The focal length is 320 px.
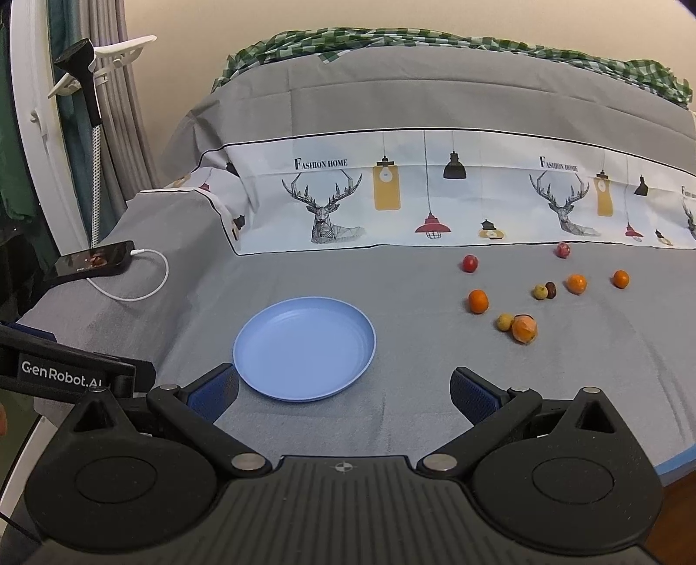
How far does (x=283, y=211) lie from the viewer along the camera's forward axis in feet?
2.459

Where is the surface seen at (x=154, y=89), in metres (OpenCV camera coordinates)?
(-0.655, -0.695, 0.813)

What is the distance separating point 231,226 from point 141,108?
0.721 meters

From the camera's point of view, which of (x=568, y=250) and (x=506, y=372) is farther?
(x=568, y=250)

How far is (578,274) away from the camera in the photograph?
488mm

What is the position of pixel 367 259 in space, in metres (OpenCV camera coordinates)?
(0.043, -0.063, 0.636)

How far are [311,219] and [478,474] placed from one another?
2.399ft

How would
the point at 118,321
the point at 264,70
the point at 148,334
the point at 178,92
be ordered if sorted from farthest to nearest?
the point at 178,92
the point at 264,70
the point at 148,334
the point at 118,321

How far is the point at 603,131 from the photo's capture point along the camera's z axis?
0.581m

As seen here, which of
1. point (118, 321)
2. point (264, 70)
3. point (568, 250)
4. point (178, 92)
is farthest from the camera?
point (178, 92)

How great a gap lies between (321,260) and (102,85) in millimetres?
786

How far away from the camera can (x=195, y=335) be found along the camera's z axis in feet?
1.616

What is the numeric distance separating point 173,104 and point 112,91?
233mm

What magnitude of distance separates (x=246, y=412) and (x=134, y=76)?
117.7cm

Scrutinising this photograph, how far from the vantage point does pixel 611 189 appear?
63.4 cm

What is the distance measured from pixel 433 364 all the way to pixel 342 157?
0.531 metres

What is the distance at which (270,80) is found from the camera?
2.200 ft

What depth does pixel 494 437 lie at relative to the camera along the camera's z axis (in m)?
0.064

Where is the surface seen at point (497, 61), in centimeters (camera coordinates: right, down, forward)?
(37.2, -56.2, 58.5)

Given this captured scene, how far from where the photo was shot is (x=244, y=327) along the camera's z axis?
0.461 metres

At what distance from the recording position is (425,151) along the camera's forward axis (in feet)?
2.268

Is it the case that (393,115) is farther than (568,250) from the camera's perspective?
Yes

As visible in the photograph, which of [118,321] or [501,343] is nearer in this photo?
[118,321]
